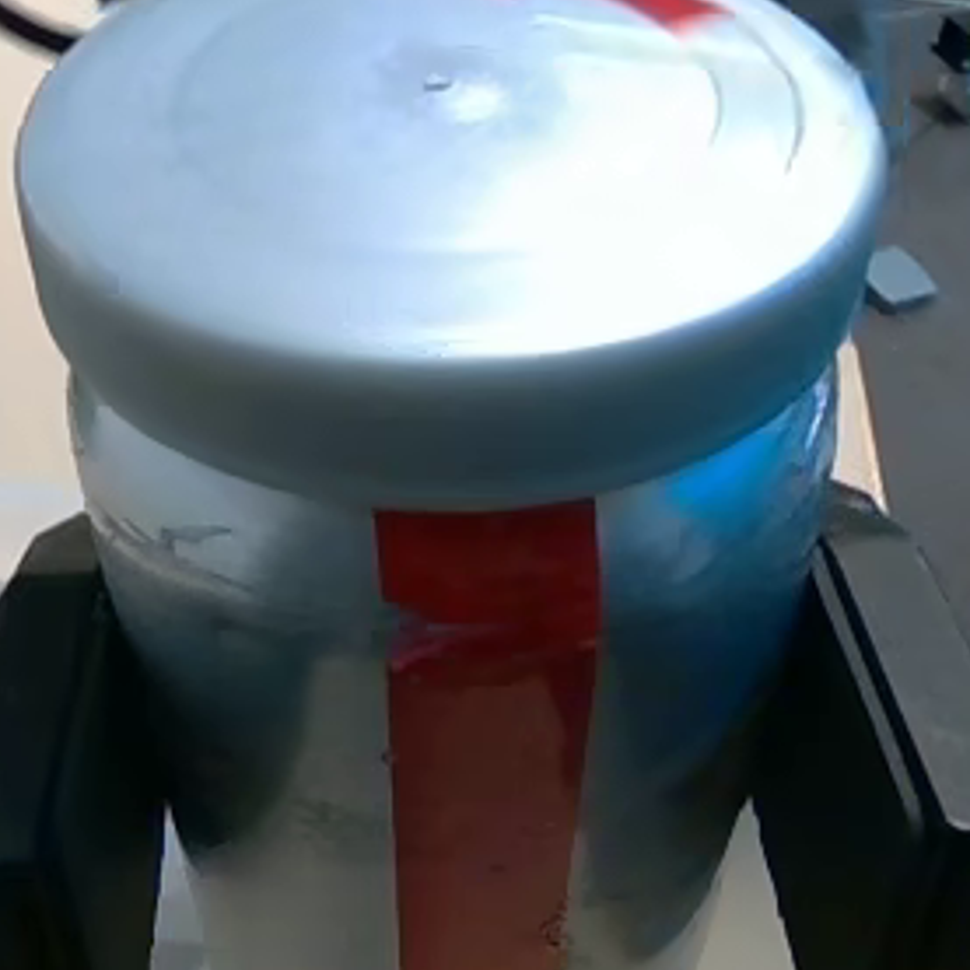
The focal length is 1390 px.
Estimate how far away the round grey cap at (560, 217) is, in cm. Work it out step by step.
True size ~ 4.9 cm
Edges: (22, 217), (873, 217)
Size in the image = 873 - 22 = 851 px
Depth = focal length * true size / size in the image = 1390 * 4.9 / 851 = 8.0 cm
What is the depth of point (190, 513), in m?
0.084
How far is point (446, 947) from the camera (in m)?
0.103
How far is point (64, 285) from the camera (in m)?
0.080
